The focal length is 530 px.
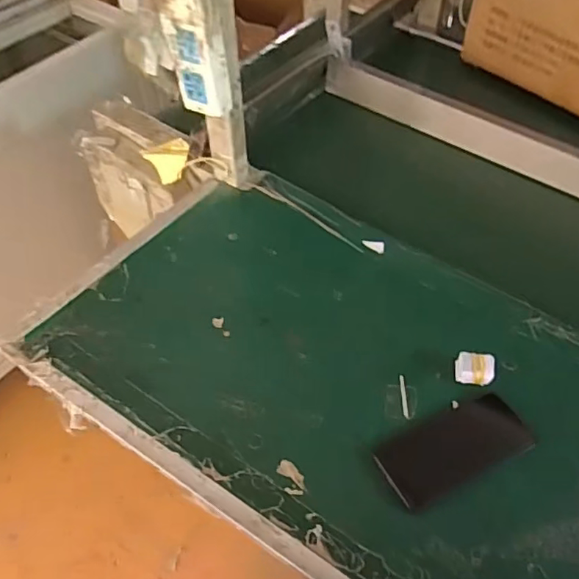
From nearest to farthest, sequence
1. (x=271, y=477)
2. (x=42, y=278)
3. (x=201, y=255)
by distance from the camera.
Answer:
1. (x=271, y=477)
2. (x=201, y=255)
3. (x=42, y=278)

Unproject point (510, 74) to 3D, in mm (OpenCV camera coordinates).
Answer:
(371, -335, 953)

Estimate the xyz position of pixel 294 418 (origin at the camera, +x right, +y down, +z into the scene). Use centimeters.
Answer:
(0.8, 14.3, 54.9)

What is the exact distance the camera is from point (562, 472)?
1.630ft

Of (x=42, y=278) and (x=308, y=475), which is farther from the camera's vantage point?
(x=42, y=278)

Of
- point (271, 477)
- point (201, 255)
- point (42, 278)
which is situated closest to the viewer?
point (271, 477)

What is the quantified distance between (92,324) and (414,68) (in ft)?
2.577

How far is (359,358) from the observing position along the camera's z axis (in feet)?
1.961

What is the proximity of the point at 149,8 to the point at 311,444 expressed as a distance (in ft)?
1.605

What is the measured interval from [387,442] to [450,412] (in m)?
0.082

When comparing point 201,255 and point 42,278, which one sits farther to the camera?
point 42,278

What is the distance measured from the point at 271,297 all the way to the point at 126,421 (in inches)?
8.81

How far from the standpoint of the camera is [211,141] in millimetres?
776

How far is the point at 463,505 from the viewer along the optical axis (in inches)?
18.77

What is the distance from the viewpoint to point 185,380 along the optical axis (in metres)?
0.584

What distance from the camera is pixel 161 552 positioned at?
1111 mm

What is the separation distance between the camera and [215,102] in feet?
2.236

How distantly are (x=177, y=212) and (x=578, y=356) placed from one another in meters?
0.548

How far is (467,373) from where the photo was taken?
1.843 ft

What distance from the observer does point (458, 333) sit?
2.010 feet

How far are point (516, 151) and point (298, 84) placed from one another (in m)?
0.353

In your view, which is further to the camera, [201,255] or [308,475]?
[201,255]

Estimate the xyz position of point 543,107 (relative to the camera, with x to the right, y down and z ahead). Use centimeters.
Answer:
(44.0, -29.2, 96.9)
